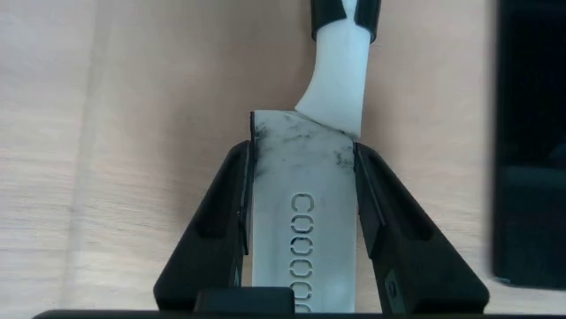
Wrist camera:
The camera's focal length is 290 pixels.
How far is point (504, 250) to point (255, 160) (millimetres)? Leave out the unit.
140

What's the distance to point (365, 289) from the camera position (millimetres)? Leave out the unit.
140

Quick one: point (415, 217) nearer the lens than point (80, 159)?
yes

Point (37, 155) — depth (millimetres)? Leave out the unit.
141

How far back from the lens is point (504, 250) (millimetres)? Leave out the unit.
150

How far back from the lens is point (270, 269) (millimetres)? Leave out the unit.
120

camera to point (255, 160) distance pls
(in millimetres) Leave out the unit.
123

